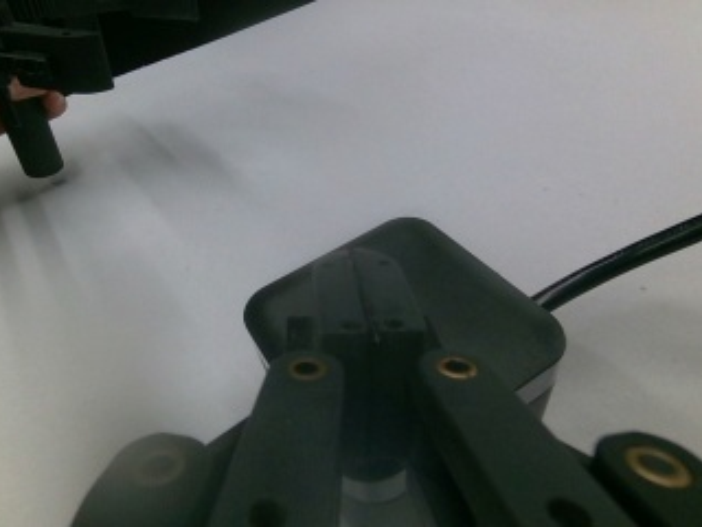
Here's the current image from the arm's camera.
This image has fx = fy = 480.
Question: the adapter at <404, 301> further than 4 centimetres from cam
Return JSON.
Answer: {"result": true}

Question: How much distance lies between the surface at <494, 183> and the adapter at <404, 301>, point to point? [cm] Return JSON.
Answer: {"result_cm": 17.2}

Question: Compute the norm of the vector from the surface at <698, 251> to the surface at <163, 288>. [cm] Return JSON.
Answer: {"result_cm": 22.1}

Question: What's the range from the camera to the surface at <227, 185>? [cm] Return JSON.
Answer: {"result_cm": 26.9}

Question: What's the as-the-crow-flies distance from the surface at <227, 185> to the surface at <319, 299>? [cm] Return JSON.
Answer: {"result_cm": 20.1}

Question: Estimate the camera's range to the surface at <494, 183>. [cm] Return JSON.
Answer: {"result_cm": 23.9}

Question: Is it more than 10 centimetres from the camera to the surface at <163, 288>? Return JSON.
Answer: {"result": true}

